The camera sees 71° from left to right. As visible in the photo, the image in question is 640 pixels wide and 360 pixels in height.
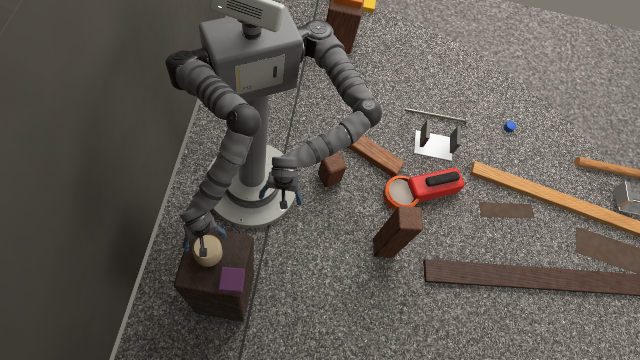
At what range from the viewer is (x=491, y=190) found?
9.430 ft

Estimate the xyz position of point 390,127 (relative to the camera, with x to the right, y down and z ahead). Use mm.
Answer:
(471, -351, 2974)

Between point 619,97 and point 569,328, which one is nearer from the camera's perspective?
point 569,328

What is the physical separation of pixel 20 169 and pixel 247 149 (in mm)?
598

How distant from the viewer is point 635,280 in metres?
2.704

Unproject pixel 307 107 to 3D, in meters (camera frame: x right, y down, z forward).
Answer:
(-0.083, -0.481, 2.952)

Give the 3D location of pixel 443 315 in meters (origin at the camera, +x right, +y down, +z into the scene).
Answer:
(0.692, 0.759, 2.493)

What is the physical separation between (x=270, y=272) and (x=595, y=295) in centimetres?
194.3

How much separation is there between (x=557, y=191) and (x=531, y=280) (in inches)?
25.60

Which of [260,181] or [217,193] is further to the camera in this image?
[260,181]

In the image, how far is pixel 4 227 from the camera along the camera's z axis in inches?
45.79

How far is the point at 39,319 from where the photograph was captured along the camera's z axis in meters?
1.436

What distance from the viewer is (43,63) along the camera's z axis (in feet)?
3.900

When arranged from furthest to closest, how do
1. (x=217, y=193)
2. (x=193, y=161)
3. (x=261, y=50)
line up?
(x=193, y=161), (x=261, y=50), (x=217, y=193)

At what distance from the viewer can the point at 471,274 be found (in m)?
2.579

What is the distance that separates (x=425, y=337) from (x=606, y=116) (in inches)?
86.22

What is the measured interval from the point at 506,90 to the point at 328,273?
1.912 metres

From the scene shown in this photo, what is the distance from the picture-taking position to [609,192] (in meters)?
2.990

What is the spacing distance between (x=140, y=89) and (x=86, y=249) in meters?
0.690

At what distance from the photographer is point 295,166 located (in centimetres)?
136.3

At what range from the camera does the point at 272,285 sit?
7.994ft

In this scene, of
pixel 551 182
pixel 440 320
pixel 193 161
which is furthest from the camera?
pixel 551 182

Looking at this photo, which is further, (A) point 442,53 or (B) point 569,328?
(A) point 442,53
